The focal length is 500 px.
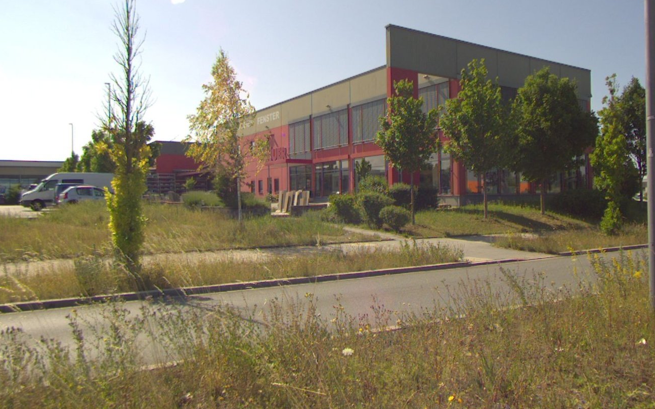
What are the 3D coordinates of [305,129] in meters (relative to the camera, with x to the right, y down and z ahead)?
(-2.34, -7.57, 51.89)

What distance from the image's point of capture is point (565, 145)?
2653 centimetres

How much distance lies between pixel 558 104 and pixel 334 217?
14.4 metres

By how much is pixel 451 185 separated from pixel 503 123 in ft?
36.4

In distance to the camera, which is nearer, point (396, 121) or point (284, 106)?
point (396, 121)

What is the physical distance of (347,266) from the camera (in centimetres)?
1086

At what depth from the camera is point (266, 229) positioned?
18.1 meters

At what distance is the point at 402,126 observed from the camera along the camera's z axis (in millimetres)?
22285

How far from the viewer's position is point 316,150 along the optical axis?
50.3 meters

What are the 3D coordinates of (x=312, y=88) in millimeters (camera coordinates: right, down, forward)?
(-1575, -11435, 50560)

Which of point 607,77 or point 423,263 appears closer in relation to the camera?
point 423,263

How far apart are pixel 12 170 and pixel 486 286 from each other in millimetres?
86959

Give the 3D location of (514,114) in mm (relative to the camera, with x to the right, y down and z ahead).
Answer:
(9101, -4230, 24298)

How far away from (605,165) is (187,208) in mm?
20718

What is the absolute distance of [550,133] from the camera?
2620 centimetres

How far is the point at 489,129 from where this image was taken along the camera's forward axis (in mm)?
24318

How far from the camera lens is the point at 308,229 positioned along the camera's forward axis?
64.3 feet

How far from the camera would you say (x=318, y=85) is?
1959 inches

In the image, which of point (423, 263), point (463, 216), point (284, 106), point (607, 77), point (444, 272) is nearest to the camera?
point (444, 272)

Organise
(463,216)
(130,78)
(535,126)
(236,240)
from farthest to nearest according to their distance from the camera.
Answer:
(535,126) → (463,216) → (236,240) → (130,78)

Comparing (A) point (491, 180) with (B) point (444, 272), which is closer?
(B) point (444, 272)

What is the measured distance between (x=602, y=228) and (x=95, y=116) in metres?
18.3

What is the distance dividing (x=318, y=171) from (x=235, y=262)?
129 ft
